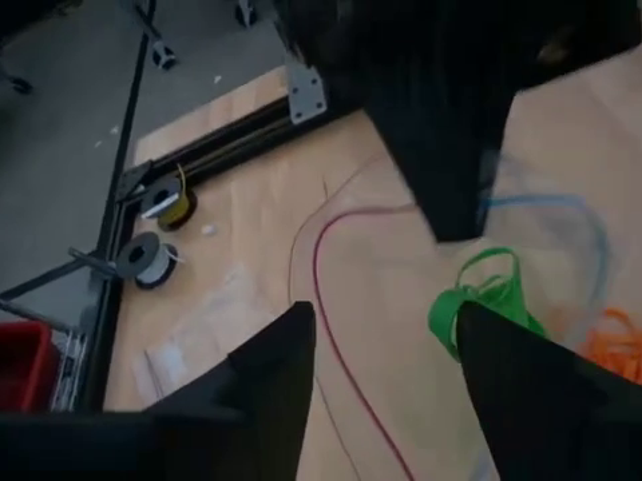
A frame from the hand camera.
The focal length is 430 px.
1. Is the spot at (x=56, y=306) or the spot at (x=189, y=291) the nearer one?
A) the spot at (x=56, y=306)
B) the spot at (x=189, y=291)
B)
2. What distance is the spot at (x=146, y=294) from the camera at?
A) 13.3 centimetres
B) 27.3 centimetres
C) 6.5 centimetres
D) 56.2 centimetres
D)
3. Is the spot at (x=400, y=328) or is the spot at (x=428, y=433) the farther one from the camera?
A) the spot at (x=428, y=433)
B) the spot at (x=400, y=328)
B)
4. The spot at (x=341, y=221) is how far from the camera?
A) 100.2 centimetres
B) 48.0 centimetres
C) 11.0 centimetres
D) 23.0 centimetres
B)
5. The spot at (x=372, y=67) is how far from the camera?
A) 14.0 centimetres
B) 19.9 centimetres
A)
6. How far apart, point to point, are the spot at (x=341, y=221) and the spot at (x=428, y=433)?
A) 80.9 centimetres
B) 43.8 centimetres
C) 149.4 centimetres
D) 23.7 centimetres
D)
